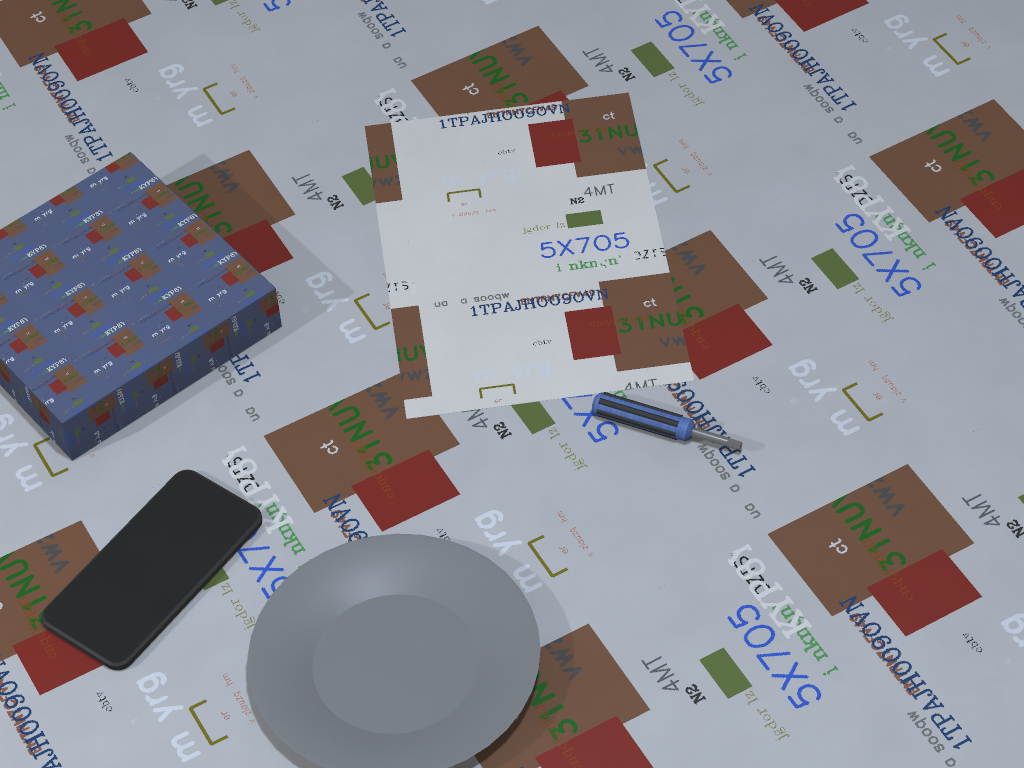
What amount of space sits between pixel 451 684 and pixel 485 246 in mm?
395

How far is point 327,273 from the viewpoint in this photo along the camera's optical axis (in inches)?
84.41

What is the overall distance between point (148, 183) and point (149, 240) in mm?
58

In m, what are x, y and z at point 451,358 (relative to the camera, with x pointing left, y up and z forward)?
(0.044, 0.019, 2.086)

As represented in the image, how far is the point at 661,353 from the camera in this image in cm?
208.1

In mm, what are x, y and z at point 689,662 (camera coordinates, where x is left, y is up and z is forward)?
(-119, -187, 1911)

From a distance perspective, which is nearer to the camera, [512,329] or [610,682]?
[610,682]

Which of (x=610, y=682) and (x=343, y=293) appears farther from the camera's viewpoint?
(x=343, y=293)

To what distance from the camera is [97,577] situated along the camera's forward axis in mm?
1966

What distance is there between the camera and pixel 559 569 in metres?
1.964

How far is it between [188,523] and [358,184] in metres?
0.344

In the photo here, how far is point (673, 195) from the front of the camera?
2.179 metres

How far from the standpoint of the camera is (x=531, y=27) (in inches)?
90.60

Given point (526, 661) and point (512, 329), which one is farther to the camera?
point (512, 329)

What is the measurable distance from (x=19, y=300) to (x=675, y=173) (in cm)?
50.8

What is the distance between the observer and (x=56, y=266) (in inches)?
82.66

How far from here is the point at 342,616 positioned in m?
1.942
